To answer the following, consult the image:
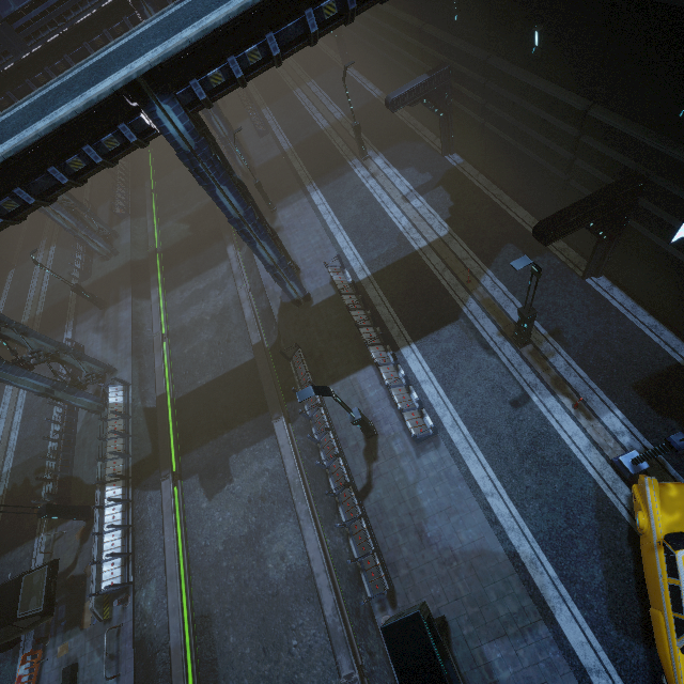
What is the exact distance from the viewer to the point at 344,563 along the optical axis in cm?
1367

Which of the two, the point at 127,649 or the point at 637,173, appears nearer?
the point at 637,173

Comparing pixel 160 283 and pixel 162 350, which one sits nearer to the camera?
pixel 162 350

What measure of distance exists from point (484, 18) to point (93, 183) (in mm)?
41818

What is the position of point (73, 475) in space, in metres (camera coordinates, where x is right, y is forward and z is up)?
(-15.13, 19.25, -7.49)

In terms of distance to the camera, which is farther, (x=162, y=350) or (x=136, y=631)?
(x=162, y=350)

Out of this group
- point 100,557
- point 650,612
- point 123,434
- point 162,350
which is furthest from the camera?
point 162,350

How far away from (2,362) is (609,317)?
26.8 m

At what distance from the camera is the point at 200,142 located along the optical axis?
11.8 metres

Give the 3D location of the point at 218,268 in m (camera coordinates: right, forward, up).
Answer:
(-9.26, 25.66, 5.49)

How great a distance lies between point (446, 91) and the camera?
60.9 feet

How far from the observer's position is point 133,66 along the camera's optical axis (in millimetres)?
9758

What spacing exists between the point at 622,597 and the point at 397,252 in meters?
16.5

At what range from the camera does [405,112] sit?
25.5 m

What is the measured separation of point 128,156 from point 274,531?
4329cm

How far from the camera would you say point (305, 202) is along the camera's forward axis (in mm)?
24281

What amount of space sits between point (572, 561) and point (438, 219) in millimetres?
16539

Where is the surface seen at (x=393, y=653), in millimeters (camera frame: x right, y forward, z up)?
(1263, 8336, -7594)

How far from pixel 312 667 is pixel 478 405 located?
11637 millimetres

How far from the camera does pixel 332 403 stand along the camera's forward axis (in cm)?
1620

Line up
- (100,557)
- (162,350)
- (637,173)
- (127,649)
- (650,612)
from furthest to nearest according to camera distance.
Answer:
(162,350), (100,557), (127,649), (637,173), (650,612)

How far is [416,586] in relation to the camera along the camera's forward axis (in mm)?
11906

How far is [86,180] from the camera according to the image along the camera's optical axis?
12.2m
